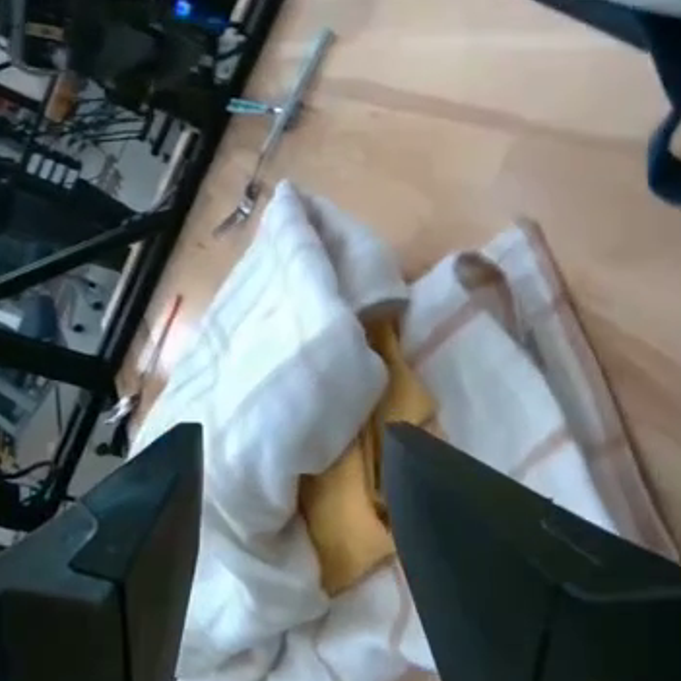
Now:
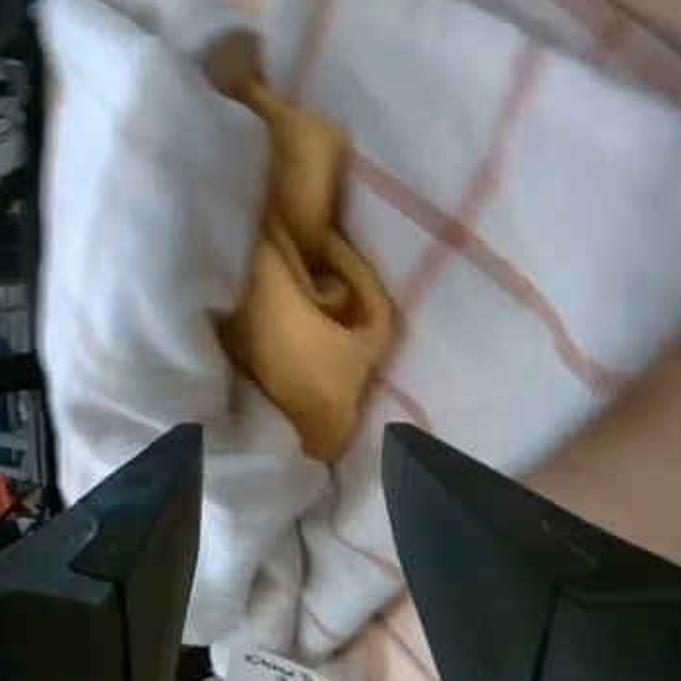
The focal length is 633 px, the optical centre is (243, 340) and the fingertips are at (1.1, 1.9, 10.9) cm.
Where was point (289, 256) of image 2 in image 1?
[367, 459]
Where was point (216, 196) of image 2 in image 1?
[341, 410]
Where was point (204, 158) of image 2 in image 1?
[345, 384]
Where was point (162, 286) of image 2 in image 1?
[283, 450]
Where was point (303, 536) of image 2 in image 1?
[286, 638]
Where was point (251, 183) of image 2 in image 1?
[365, 409]
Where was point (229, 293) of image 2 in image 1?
[320, 467]
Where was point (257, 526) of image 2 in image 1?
[270, 620]
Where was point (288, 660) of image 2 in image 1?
out of view
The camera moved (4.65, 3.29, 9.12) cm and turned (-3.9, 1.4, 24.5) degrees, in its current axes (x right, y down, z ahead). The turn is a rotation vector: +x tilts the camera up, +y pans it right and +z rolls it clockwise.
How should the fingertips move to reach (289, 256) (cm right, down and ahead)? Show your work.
Match in image 1: (367, 459)
Lens distortion: small
Without the rotation = (367, 459) rotated by (3.9, -1.4, -24.5) degrees = (379, 358)
Parallax in y = 358 − 256 = 102 px
Pixels from centre = 358 − 340 = 18 px
Depth = (focal length × move down − pixels from centre × move ahead) ÷ parallax = (633 × 3.29 − 18 × 9.12) ÷ 102 = (2082.57 − 164.16) ÷ 102 = 1918.41 ÷ 102 = 18.8 cm
Right of the camera = (x − centre x) × depth ÷ focal length = (289 − 243) × 18.8 ÷ 633 = 1.4 cm
Down from the camera = (y − centre y) × depth ÷ focal length = (256 − 340) × 18.8 ÷ 633 = -2.5 cm
From the fingertips = (right, down, depth) − fingertips = (1.4, -2.5, 18.8) − (1.1, 1.9, 10.9) = (0.3, -4.4, 7.9) cm
Between the fingers? no
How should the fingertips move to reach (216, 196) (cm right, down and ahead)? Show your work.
Match in image 1: (341, 410)
Lens distortion: small
Without the rotation = (341, 410) rotated by (3.9, -1.4, -24.5) degrees = (336, 324)
Parallax in y = 324 − 196 = 128 px
Pixels from centre = 324 − 340 = -16 px
Depth = (focal length × move down − pixels from centre × move ahead) ÷ parallax = (633 × 3.29 − (-16) × 9.12) ÷ 128 = (2082.57 − (-145.92)) ÷ 128 = 2228.49 ÷ 128 = 17.4 cm
Right of the camera = (x − centre x) × depth ÷ focal length = (216 − 243) × 17.4 ÷ 633 = -0.7 cm
Down from the camera = (y − centre y) × depth ÷ focal length = (196 − 340) × 17.4 ÷ 633 = -4.0 cm
From the fingertips = (right, down, depth) − fingertips = (-0.7, -4.0, 17.4) − (1.1, 1.9, 10.9) = (-1.8, -5.9, 6.5) cm
Between the fingers? no
